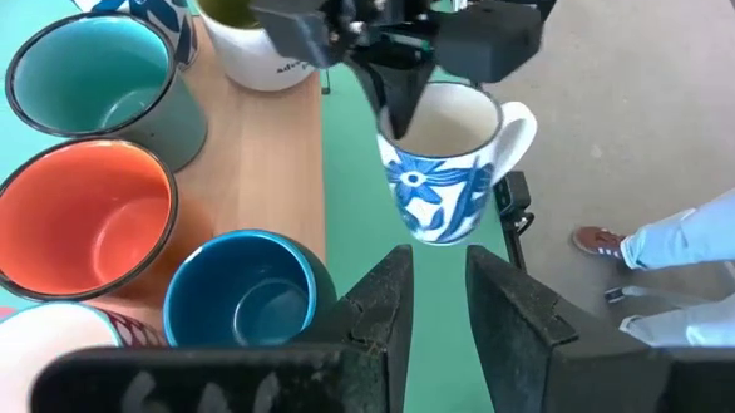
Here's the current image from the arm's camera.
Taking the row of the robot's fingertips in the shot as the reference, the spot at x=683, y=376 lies below it.
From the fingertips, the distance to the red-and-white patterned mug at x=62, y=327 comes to 241 mm.
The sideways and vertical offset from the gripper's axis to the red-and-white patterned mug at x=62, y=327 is 203 mm left and 94 mm down.
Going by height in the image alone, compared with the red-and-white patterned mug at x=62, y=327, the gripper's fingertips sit higher.
